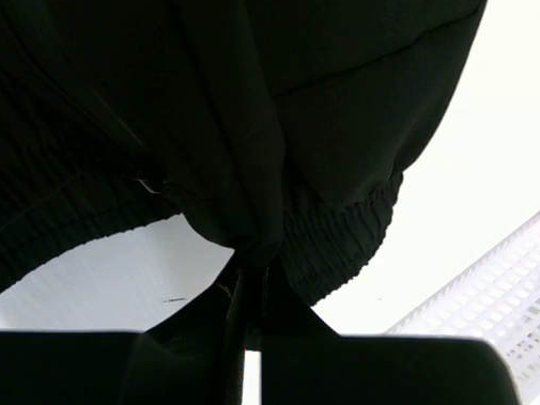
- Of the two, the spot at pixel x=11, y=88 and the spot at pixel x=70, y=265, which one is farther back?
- the spot at pixel x=70, y=265
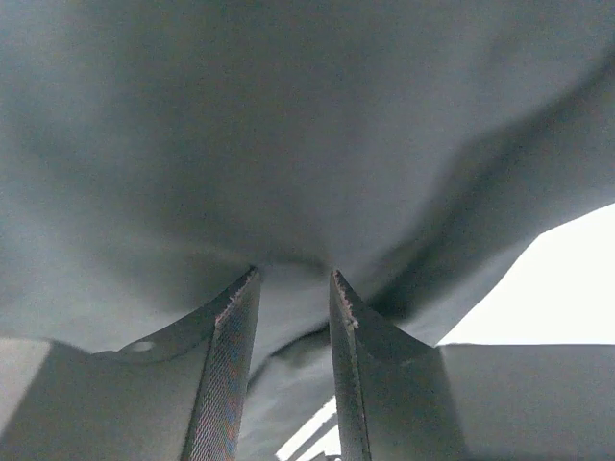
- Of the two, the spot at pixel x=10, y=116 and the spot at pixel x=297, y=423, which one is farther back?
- the spot at pixel x=297, y=423
